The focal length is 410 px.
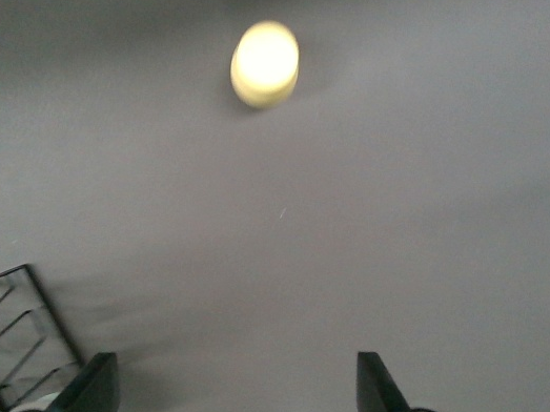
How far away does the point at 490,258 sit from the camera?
532 mm

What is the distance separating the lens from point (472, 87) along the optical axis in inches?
19.19

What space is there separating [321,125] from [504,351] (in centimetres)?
40.2

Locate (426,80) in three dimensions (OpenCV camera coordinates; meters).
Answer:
(0.174, -0.145, 0.482)

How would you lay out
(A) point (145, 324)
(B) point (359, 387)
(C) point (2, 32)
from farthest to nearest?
(A) point (145, 324) > (C) point (2, 32) > (B) point (359, 387)

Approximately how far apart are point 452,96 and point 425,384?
0.38 metres

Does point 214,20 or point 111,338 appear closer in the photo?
point 214,20

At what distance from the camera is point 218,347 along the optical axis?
20.89 inches

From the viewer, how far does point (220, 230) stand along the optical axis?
499mm

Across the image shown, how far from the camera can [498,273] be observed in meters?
0.54

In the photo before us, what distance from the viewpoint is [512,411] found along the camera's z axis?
1.912 ft

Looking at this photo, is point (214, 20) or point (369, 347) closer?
point (214, 20)

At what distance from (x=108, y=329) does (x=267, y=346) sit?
0.21 m

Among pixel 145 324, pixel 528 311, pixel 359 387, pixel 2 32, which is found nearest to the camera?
pixel 359 387

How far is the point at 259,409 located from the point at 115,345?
21.7 cm

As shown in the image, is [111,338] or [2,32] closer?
[2,32]

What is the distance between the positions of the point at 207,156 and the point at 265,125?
77 mm

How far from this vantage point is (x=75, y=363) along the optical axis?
1.706 ft

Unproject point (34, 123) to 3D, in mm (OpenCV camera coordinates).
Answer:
(-279, -96, 459)

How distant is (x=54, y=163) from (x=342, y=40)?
0.36 m

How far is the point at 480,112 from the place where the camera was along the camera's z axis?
49.4 cm

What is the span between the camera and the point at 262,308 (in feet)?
1.72

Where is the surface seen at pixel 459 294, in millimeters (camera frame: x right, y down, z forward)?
(241, 117, 539)
